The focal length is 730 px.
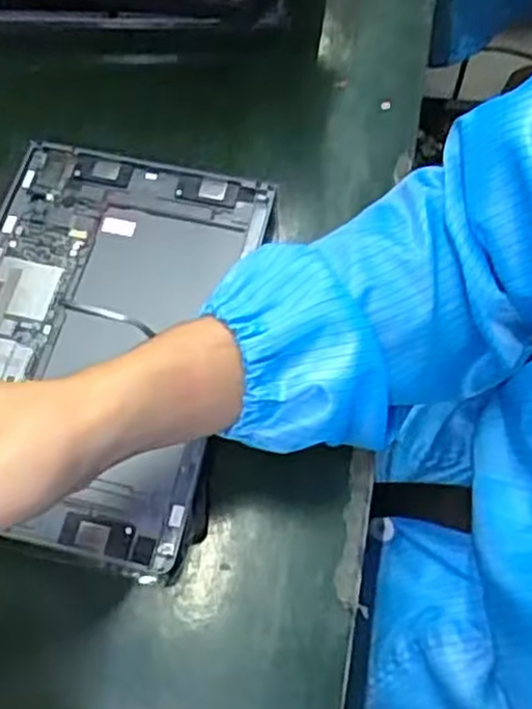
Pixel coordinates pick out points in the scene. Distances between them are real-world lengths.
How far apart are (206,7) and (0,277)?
0.241 meters

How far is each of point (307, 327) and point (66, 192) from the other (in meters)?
0.226

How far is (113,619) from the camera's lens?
14.48 inches

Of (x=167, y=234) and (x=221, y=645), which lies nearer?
(x=221, y=645)

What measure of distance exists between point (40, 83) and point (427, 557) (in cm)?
43.6

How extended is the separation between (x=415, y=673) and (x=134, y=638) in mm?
199

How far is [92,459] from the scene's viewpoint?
0.283 metres

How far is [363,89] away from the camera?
0.520m

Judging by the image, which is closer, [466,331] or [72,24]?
[466,331]

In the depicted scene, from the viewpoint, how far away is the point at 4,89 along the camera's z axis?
53.9cm

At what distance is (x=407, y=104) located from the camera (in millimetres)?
514

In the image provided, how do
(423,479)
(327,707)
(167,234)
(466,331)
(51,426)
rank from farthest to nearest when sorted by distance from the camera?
(423,479), (167,234), (466,331), (327,707), (51,426)

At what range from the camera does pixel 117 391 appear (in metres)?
0.292

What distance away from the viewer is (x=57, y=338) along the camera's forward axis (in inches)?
16.68

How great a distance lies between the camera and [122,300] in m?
0.437

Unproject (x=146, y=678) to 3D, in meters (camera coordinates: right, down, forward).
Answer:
(-0.060, 0.163, 0.353)

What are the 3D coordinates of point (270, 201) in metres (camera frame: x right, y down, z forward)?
(0.002, -0.096, 0.465)

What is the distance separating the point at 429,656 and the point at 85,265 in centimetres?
32.5

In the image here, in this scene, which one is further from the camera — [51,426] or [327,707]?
[327,707]

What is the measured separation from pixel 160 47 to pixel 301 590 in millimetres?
398

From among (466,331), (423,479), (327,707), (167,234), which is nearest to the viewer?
(327,707)

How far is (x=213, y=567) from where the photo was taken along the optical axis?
1.253ft

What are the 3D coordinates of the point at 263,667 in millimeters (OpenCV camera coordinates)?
(-1, 158, 357)
